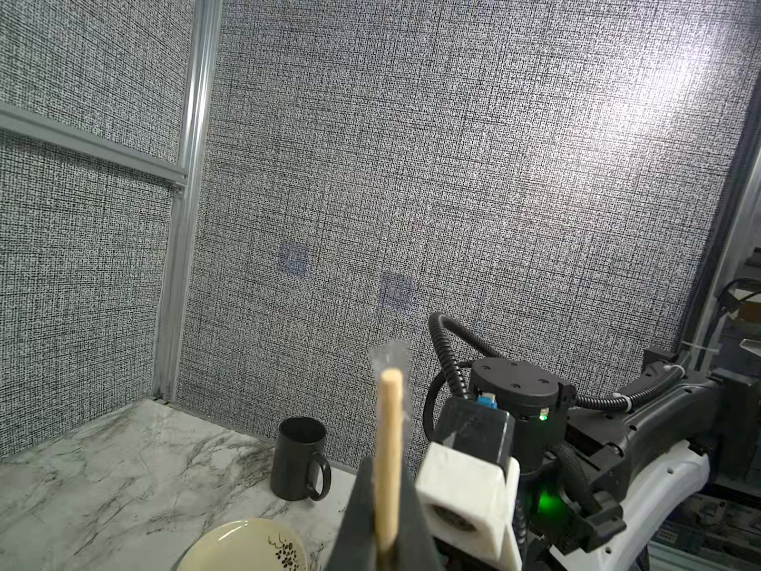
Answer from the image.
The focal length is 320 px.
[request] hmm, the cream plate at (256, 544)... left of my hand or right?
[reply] Left.
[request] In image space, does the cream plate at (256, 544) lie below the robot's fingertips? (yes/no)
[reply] Yes.
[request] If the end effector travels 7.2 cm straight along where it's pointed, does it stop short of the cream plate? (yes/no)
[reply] Yes.
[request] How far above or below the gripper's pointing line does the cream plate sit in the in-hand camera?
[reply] 37.4 cm down.
